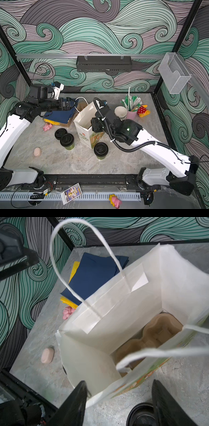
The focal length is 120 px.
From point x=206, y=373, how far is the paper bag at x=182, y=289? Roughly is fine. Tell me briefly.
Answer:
A string stretched from point x=206, y=373 to the paper bag at x=182, y=289 would measure 10 inches.
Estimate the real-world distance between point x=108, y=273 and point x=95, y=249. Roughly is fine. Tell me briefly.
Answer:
The vector from point x=108, y=273 to point x=95, y=249 has a length of 12 inches.
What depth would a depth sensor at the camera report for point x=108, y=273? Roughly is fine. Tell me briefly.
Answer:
The distance between the lens and point x=108, y=273 is 18 inches.
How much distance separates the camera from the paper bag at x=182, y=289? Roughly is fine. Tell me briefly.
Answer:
The distance between the lens and the paper bag at x=182, y=289 is 7 inches.
